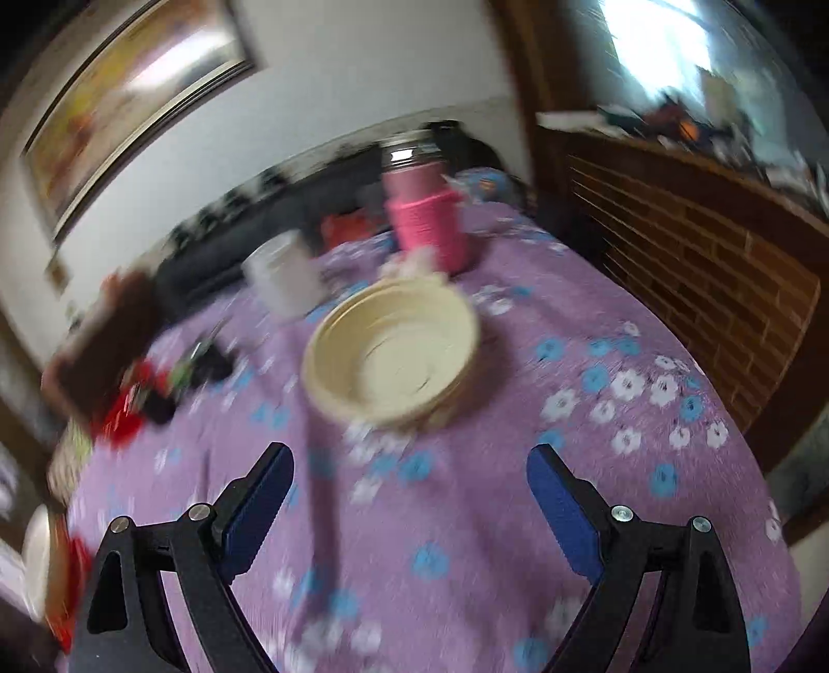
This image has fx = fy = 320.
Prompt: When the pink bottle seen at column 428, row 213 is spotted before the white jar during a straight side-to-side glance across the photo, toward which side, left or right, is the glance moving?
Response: Left

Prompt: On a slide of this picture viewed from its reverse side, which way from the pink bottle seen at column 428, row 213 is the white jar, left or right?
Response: Right

